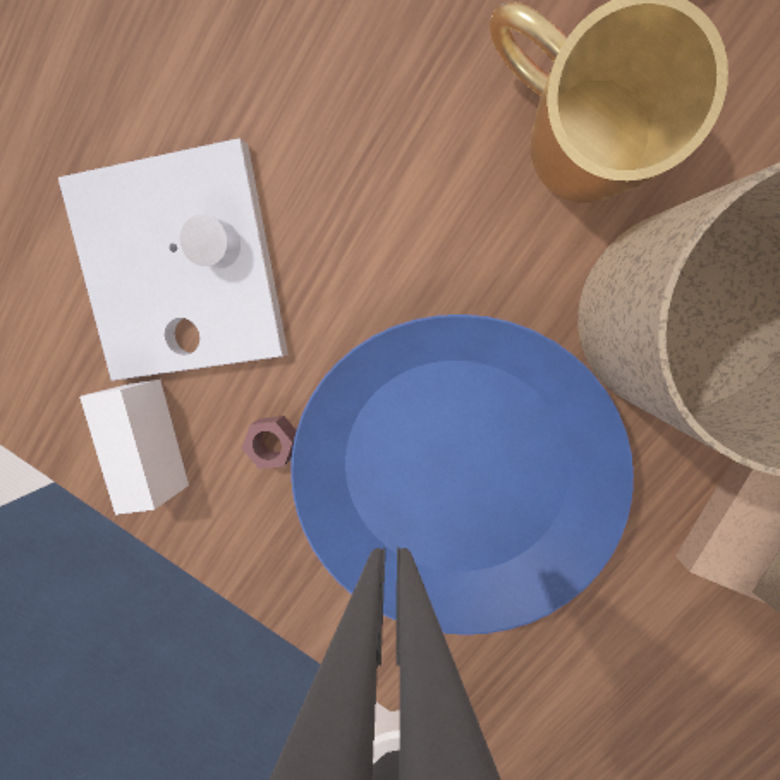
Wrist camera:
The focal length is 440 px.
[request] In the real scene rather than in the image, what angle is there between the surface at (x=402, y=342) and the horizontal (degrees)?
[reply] 41 degrees.
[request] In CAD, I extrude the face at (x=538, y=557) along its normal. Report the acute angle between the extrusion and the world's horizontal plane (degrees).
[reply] 51 degrees.
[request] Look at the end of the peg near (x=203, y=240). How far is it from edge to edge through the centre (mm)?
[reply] 30 mm.
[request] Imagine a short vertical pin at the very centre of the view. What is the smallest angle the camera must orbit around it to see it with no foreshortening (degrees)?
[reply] 76 degrees.
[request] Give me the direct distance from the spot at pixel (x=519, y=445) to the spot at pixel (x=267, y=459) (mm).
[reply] 173 mm.
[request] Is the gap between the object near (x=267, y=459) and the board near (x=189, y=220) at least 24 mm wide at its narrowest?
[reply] Yes.
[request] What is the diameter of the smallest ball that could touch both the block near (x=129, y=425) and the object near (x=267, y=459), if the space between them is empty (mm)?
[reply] 58 mm.
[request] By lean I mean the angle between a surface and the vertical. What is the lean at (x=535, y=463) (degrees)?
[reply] 90 degrees.
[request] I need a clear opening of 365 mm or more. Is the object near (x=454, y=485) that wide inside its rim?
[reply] No.
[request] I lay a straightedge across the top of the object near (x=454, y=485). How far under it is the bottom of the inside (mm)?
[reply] 25 mm.
